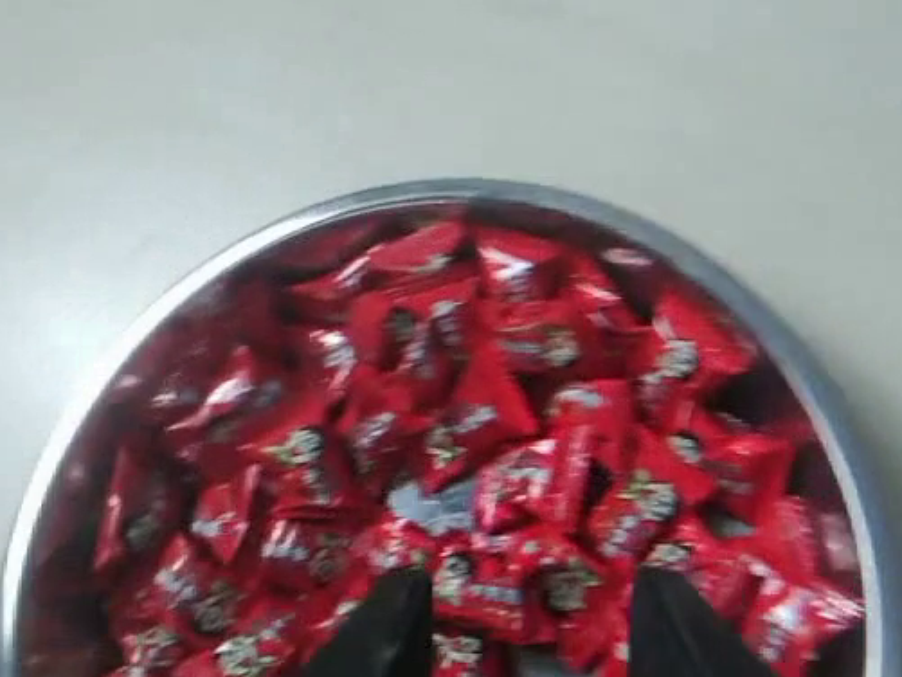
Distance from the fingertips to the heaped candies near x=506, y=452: 0.137m.
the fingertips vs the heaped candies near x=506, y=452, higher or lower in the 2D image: Lower.
